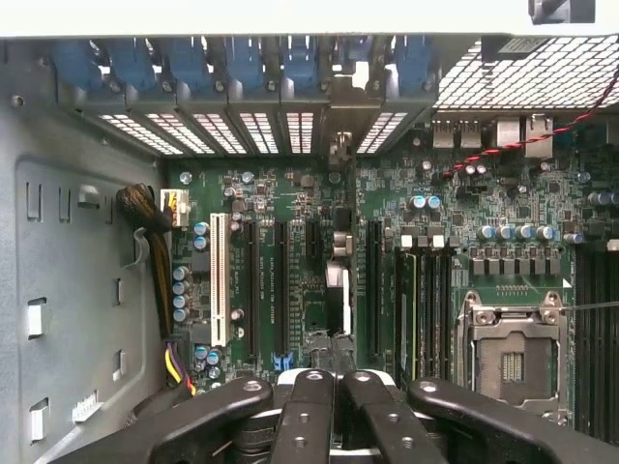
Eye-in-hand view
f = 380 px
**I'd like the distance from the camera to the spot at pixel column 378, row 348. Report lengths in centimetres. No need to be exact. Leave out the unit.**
25

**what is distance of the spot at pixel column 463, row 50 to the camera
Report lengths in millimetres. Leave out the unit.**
147

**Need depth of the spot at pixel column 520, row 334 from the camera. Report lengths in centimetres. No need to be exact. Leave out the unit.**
26

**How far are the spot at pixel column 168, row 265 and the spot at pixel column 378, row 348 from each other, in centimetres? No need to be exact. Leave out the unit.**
15

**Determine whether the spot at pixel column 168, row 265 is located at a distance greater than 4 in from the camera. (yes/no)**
Yes.

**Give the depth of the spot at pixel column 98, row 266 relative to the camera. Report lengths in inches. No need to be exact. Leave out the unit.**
7

